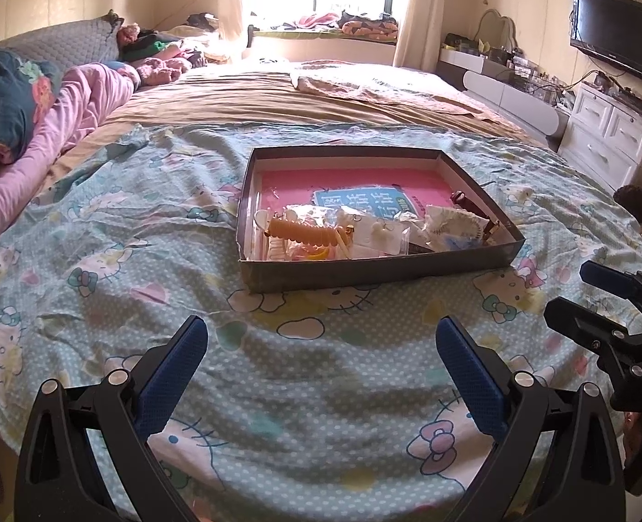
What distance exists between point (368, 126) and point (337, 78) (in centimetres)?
62.2

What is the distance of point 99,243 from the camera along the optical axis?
0.270 m

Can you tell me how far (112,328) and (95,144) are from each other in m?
0.649

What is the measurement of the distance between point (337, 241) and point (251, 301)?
0.089m

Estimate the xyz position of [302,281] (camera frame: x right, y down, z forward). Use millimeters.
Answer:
(-16, 17, 236)

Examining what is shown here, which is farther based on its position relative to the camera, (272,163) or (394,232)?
(272,163)

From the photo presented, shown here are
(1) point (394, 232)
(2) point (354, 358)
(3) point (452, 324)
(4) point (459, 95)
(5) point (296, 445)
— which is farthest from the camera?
(4) point (459, 95)

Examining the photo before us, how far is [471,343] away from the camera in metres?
0.088

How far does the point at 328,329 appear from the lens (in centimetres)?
21.5

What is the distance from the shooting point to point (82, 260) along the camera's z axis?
23.8cm

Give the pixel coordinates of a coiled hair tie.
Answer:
(302,232)

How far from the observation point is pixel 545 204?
38.1 cm

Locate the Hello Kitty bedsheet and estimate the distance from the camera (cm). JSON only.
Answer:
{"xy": [321, 409], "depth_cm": 16.8}

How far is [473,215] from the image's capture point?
0.253 meters

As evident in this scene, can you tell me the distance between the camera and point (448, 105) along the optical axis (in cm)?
80.0

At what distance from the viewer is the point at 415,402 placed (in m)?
0.171

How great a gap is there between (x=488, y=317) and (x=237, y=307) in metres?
0.227

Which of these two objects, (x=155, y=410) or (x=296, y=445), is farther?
(x=296, y=445)

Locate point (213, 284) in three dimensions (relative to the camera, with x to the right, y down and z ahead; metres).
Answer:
(-0.097, 0.022, 0.241)
